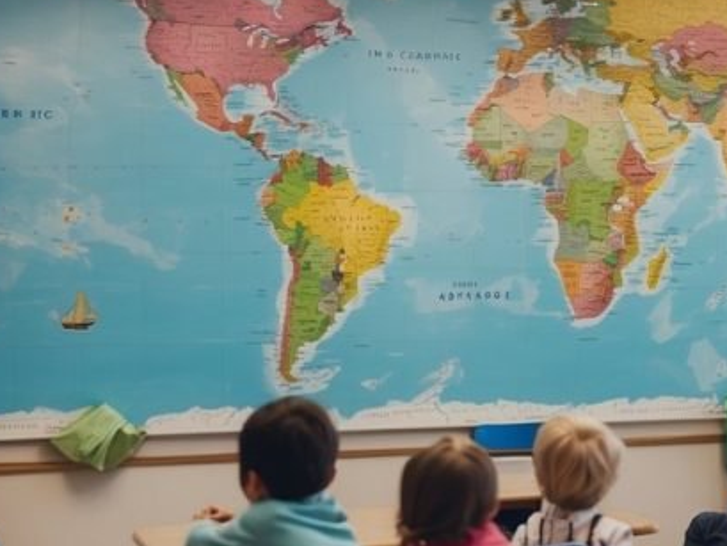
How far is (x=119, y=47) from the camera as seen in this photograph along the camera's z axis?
5.40 metres

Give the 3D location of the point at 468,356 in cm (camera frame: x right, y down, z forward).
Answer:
(44, 35, 576)

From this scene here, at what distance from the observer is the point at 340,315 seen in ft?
18.4

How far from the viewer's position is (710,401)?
20.2ft

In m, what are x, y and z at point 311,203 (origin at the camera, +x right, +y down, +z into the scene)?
(-0.20, -0.28, 5.59)

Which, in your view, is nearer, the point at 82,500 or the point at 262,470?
the point at 262,470

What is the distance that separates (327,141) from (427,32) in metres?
0.64

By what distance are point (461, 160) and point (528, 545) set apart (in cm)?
285

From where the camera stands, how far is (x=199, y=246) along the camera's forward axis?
5470mm

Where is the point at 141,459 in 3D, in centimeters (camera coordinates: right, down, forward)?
(-83, 71, 540)

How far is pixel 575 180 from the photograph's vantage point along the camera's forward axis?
5.94 metres

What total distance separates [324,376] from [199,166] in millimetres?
958

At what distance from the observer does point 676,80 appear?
242 inches

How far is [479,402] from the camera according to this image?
5774mm

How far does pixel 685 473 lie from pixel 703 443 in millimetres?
168

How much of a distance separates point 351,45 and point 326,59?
0.41 feet

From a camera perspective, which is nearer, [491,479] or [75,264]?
[491,479]

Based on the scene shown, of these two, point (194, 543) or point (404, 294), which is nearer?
point (194, 543)

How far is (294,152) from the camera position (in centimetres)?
557

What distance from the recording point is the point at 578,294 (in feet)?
19.5

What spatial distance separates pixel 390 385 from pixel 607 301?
41.9 inches
